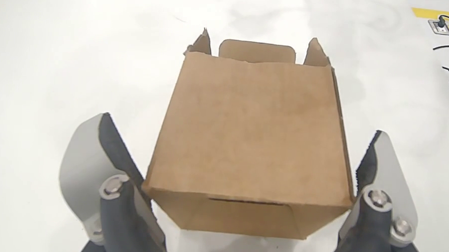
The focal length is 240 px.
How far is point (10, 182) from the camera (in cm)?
16.6
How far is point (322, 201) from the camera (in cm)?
8.9
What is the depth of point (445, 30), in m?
1.277
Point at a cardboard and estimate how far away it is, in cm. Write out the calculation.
Position in the image: (251, 154)
Opposite edges: (161, 128), (345, 141)
Apparent size = √((345 - 161)² + (141 - 128)²) = 184 px
Physical size ≈ 8.0 cm
Distance = focal length · physical size / apparent size = 240 · 8.0 / 184 = 10.4 cm
